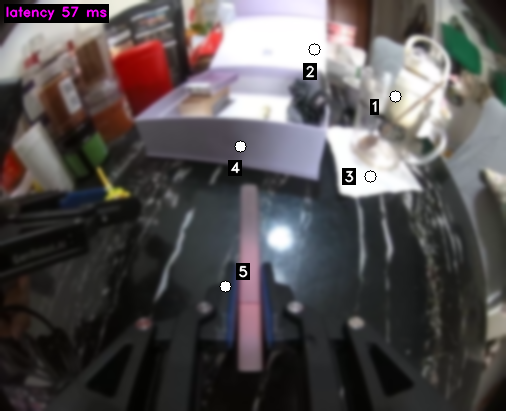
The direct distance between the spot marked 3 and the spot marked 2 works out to 11 inches.
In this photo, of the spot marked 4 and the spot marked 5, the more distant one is the spot marked 4.
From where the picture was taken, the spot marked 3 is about 8 inches away.
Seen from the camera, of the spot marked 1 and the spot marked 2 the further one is the spot marked 2.
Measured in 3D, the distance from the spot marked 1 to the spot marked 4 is 6 inches.
